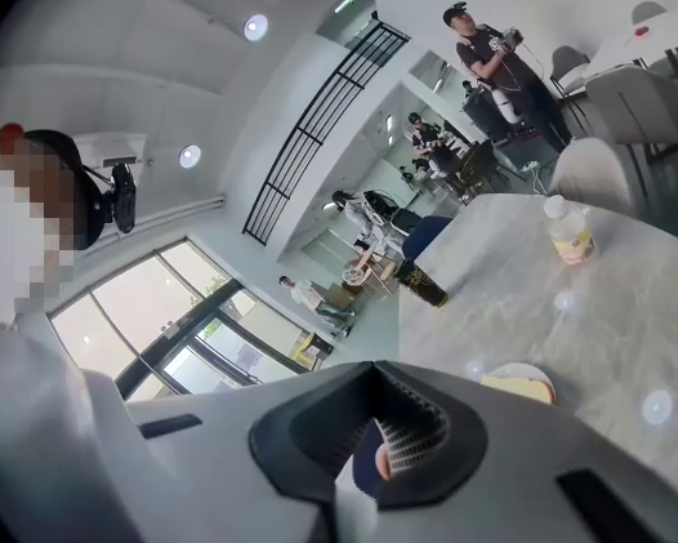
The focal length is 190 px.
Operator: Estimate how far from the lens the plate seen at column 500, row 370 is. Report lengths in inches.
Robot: 10.1 in
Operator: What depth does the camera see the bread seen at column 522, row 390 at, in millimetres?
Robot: 198 mm
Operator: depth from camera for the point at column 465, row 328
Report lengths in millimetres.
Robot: 411 mm
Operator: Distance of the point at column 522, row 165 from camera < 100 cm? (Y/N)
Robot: N
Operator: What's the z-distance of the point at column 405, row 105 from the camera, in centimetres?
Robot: 368.4 cm
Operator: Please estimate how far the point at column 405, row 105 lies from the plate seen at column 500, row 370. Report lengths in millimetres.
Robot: 5583 mm
